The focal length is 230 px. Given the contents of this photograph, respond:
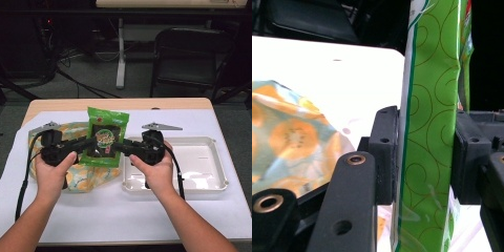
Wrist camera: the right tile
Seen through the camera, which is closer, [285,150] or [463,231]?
[285,150]

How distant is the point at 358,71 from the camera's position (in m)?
0.477

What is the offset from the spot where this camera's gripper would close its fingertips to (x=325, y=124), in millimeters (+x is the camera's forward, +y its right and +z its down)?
(107, -71, -4)

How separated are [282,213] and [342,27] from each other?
3.816 ft

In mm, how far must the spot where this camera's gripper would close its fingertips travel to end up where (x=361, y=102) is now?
307

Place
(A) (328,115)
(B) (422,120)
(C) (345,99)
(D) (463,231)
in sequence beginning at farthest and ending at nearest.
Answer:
(C) (345,99)
(A) (328,115)
(D) (463,231)
(B) (422,120)

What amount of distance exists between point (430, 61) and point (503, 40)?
0.946 meters

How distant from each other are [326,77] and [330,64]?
4.6 cm

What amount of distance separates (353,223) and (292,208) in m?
0.019

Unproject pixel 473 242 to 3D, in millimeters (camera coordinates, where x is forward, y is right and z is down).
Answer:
(301, 131, 161)

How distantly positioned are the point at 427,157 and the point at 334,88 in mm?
338

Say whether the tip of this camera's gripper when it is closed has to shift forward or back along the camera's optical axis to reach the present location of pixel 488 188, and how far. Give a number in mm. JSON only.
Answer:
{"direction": "back", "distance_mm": 38}

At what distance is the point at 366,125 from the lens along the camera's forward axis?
0.346 meters

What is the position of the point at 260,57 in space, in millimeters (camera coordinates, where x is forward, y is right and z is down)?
(397, -190, -113)

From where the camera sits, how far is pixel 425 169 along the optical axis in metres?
0.089

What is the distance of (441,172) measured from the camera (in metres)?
0.087

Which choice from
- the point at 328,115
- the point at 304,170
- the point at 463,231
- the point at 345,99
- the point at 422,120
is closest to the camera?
the point at 422,120

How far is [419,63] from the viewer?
0.290 ft

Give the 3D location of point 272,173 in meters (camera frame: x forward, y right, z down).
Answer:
(0.214, -0.093, 0.042)

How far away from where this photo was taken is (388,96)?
460 mm

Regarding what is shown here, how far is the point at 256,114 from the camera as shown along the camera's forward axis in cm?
21.4

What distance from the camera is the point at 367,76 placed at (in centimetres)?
48.0

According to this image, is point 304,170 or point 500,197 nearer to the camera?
point 500,197

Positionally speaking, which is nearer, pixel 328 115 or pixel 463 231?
pixel 463 231

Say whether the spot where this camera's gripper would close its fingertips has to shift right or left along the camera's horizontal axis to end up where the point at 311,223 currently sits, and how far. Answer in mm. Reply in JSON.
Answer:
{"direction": "left", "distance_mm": 42}

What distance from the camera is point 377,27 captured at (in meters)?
1.194

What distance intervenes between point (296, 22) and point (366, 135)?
80.3 cm
